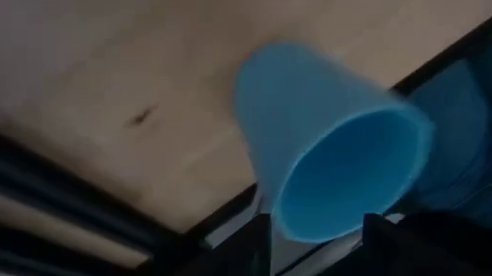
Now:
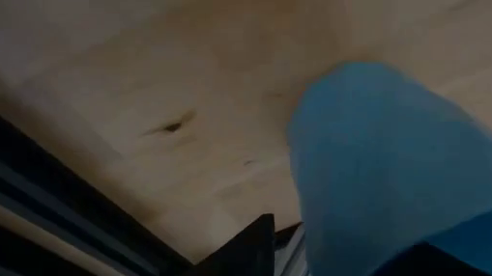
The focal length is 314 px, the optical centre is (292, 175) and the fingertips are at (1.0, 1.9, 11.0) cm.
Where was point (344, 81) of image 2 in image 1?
[263, 58]
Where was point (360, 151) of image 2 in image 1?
[274, 105]
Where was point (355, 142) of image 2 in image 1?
[271, 100]
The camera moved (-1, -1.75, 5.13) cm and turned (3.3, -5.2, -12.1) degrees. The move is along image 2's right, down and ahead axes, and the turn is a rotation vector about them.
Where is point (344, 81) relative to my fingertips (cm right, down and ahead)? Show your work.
Same point in image 1: (263, 58)
Lens distortion: small
Without the rotation = (263, 58) rotated by (-3.3, 5.2, 12.1) degrees = (314, 78)
Parallax in x = 314 - 344 = -30 px
Pixels from centre = 314 - 292 = 22 px
Depth = (focal length × move right - pixels from centre × move ahead) / parallax = (314 × (-1) - 22 × 5.13) / (-30) = (-314 - 112.86) / (-30) = -426.86 / (-30) = 14.2 cm
Right of the camera = (x - centre x) × depth / focal length = (344 - 292) × 14.2 / 314 = 2.4 cm
Down from the camera = (y - centre y) × depth / focal length = (81 - 175) × 14.2 / 314 = -4.3 cm
From the fingertips = (right, down, depth) - fingertips = (2.4, -4.3, 14.2) - (1.0, 1.9, 11.0) = (1.4, -6.2, 3.2) cm
Would closing now pinch that exact spot? no
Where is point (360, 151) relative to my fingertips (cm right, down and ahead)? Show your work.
Same point in image 1: (274, 105)
Lens distortion: small
Without the rotation = (274, 105) rotated by (-3.3, 5.2, 12.1) degrees = (315, 124)
Parallax in x = 315 - 360 = -45 px
Pixels from centre = 315 - 292 = 23 px
Depth = (focal length × move right - pixels from centre × move ahead) / parallax = (314 × (-1) - 23 × 5.13) / (-45) = (-314 - 117.99) / (-45) = -431.99 / (-45) = 9.6 cm
Right of the camera = (x - centre x) × depth / focal length = (360 - 292) × 9.6 / 314 = 2.1 cm
Down from the camera = (y - centre y) × depth / focal length = (151 - 175) × 9.6 / 314 = -0.7 cm
From the fingertips = (right, down, depth) - fingertips = (2.1, -0.7, 9.6) - (1.0, 1.9, 11.0) = (1.1, -2.6, -1.4) cm
Would closing now pinch that exact spot? no
